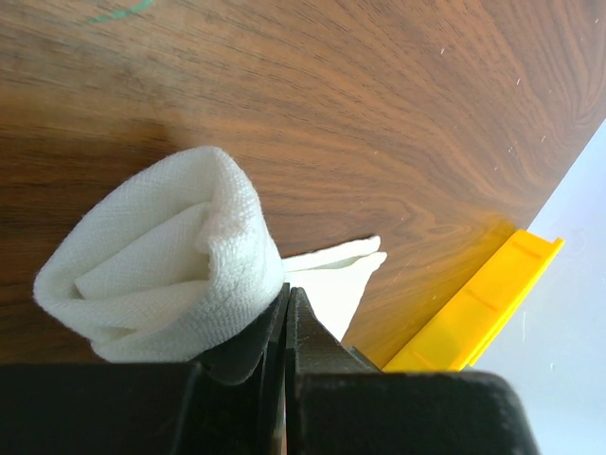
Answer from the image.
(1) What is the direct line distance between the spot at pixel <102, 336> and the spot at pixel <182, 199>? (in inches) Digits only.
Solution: 1.5
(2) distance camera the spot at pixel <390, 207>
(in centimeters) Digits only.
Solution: 19.8
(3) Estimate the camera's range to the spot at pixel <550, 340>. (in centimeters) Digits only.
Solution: 69.4
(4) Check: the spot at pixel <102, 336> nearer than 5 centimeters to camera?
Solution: no
